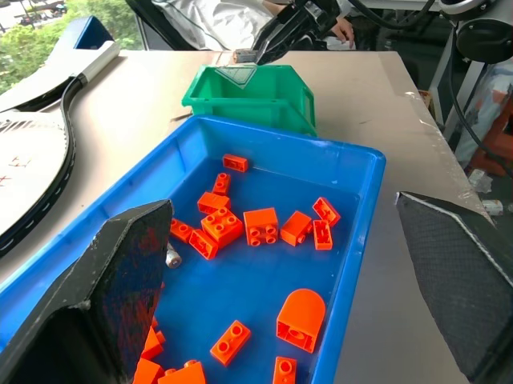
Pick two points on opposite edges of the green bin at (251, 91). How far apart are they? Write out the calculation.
Actual size ≈ 16.3 cm
Edge pixels: (193, 81), (313, 103)
Size in the image = √((313 − 193)² + (103 − 81)²) = 122 px
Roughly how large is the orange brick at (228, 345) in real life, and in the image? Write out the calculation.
Actual size ≈ 2.9 cm
Edge pixels: (217, 359), (245, 326)
Size in the image = √((245 − 217)² + (359 − 326)²) = 43 px
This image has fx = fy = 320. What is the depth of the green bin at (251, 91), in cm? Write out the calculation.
Depth = focal length × actual size ÷ size in the image = 320 × 16.3 ÷ 122 = 42.8 cm
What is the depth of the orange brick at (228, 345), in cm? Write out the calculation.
Depth = focal length × actual size ÷ size in the image = 320 × 2.9 ÷ 43 = 21.6 cm
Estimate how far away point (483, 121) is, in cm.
114.3
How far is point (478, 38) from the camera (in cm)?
32.2
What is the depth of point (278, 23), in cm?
35.6
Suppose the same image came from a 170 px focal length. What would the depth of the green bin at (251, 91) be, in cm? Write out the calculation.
Depth = focal length × actual size ÷ size in the image = 170 × 16.3 ÷ 122 = 22.7 cm
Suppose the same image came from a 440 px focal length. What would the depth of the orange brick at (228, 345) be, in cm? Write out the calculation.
Depth = focal length × actual size ÷ size in the image = 440 × 2.9 ÷ 43 = 29.7 cm
